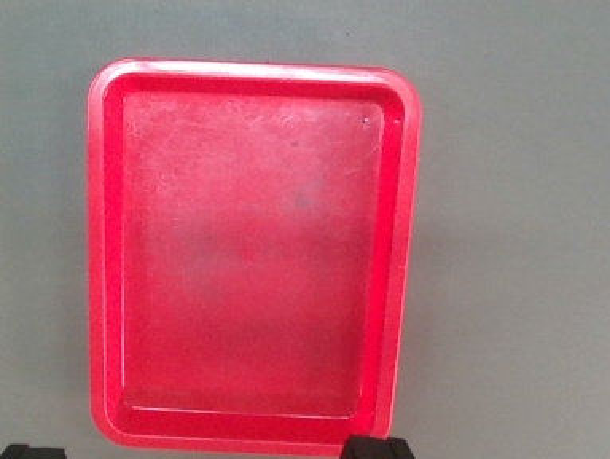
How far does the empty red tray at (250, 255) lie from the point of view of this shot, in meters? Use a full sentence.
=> From where the picture was taken, the empty red tray at (250, 255) is about 0.536 meters away.
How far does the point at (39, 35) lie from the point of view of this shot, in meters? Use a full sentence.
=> From where the picture was taken, the point at (39, 35) is about 0.495 meters away.
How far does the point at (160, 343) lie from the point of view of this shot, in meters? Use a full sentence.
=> From where the picture was taken, the point at (160, 343) is about 0.543 meters away.
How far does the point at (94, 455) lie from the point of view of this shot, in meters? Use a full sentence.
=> From where the picture was taken, the point at (94, 455) is about 0.559 meters away.
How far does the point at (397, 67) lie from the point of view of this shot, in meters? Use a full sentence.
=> From where the picture was taken, the point at (397, 67) is about 0.520 meters away.
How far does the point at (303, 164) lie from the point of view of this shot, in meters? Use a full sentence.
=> From where the picture was taken, the point at (303, 164) is about 0.526 meters away.
